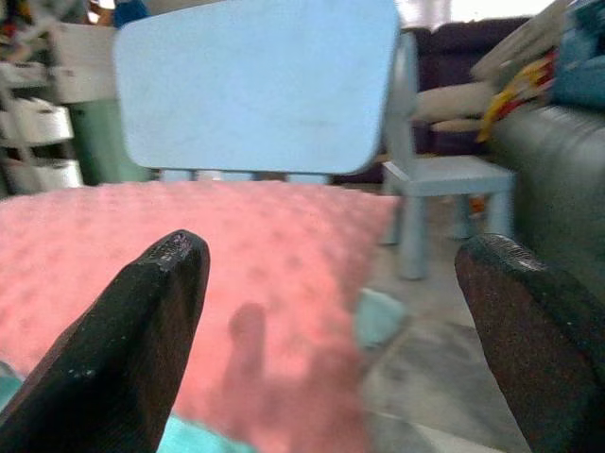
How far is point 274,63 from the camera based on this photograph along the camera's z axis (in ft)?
1.37

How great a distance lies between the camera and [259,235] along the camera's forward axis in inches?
9.55

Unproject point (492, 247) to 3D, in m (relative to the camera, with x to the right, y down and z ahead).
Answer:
(0.044, 0.006, 0.091)

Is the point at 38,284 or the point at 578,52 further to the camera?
the point at 578,52

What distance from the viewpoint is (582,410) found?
62 millimetres

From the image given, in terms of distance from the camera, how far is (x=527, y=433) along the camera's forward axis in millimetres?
78

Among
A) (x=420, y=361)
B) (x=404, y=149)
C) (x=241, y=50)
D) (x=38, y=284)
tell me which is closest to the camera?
(x=38, y=284)

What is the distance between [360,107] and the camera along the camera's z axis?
389mm

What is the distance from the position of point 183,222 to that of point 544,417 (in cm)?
22.3

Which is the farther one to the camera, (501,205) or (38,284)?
(501,205)

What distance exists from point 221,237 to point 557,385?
0.20m

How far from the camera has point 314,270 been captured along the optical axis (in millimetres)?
215

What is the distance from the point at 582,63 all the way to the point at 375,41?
79.0 centimetres

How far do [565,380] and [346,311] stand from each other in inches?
5.28

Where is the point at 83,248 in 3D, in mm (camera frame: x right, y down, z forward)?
(-143, 17, 251)

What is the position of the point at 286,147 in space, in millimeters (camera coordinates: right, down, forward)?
(-18, -83, 429)

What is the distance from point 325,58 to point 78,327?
385mm

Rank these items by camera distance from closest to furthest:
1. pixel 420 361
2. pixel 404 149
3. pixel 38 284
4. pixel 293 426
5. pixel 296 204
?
pixel 293 426
pixel 38 284
pixel 296 204
pixel 420 361
pixel 404 149

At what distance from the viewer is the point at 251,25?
424mm

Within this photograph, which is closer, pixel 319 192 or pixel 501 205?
pixel 319 192

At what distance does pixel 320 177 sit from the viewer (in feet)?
1.40

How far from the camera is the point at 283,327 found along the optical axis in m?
0.18

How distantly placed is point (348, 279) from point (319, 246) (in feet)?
0.10
